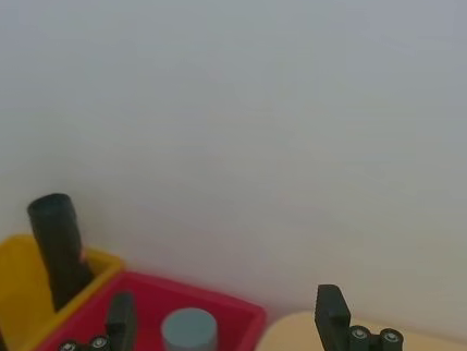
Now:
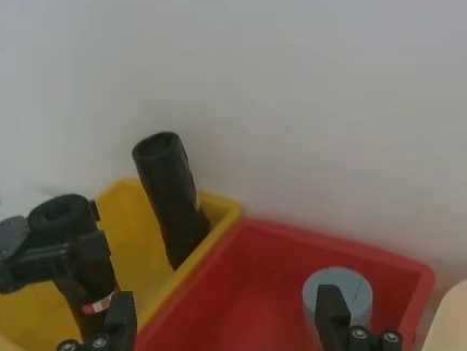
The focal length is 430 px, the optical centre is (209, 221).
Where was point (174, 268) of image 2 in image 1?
[56, 311]
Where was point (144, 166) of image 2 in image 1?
[37, 220]
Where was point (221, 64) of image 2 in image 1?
[109, 144]
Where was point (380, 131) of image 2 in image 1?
[226, 204]
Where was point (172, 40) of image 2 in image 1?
[70, 121]
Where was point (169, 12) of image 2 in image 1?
[69, 99]
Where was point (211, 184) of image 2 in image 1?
[97, 241]
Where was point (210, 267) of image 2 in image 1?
[89, 310]
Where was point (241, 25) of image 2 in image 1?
[125, 116]
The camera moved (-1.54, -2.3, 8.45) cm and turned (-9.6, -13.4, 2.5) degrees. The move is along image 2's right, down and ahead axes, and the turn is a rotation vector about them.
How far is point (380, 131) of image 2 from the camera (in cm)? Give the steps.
Match in image 1: (226, 204)
Lens distortion: small
With the camera's turn undone = (226, 204) rotated by (9.6, 13.4, -2.5) degrees = (329, 125)
Disparity in x = 329 - 380 = -51 px
Pixels from centre = 329 - 209 = 120 px
Depth = (focal length * move right - pixels from centre * move ahead) / disparity = (430 * (-1.54) - 120 * 8.45) / (-51) = (-662.2 - 1014) / (-51) = -1676.2 / (-51) = 32.9 cm
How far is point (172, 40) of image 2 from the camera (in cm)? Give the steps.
Match in image 1: (70, 121)
Lens distortion: small
With the camera's turn undone = (70, 121) rotated by (9.6, 13.4, -2.5) degrees = (165, 52)
Disparity in y = 52 - 40 = 12 px
Pixels from centre = 52 - 221 = -169 px
Depth = (focal length * move down - pixels from centre * move ahead) / disparity = (430 * (-2.3) - (-169) * 8.45) / 12 = (-989 - (-1428.05)) / 12 = 439.05 / 12 = 36.6 cm
